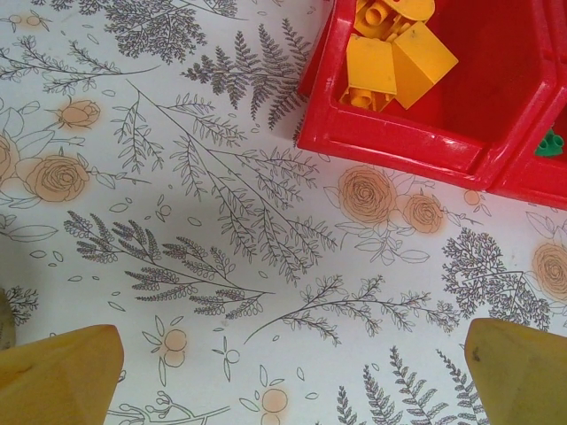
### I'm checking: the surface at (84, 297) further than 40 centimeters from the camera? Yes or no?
no

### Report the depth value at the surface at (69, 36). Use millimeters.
It's roughly 205 millimeters from the lens.

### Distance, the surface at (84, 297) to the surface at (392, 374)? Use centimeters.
Around 16.6 centimeters.

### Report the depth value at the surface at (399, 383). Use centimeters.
The camera is 18.9 centimeters from the surface at (399, 383).

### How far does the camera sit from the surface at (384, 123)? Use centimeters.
Somewhere near 18.5 centimeters.

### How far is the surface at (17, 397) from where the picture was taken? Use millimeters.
62 millimeters, roughly.

